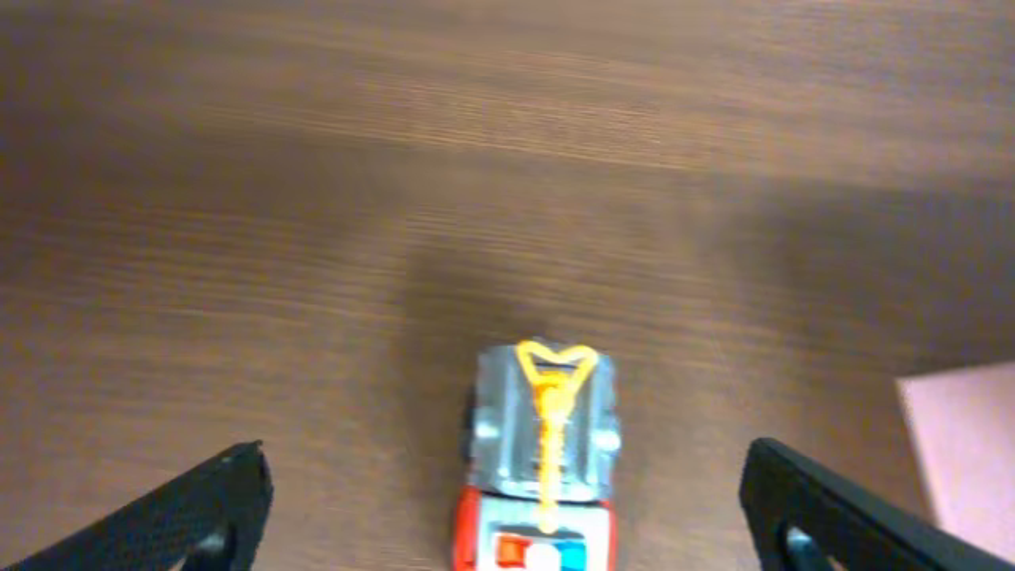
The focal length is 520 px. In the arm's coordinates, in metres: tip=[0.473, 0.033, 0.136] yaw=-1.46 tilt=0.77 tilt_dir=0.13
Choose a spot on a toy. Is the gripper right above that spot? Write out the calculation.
Toy: at (541, 427)
Going straight down, the gripper lands at: (508, 463)
Gap right in the image ≈ 0.010 m
Gap up in the image ≈ 0.012 m
Image right, in the arm's axes = (cos(yaw), sin(yaw)) = (cos(-1.46), sin(-1.46)) = (0.111, -0.994)
Image up, in the arm's axes = (-sin(yaw), cos(yaw)) = (0.994, 0.111)
Move = gap right × image right + gap up × image up = 0.010 × (0.111, -0.994) + 0.012 × (0.994, 0.111) = (0.013, -0.009) m
Goal = tip + move = (0.473, 0.033) + (0.013, -0.009) = (0.486, 0.024) m
Distance to move = √(0.013² + (-0.009)²) = 0.016 m
Lined up (within 0.02 m)? 0.016 < 0.02, so yes
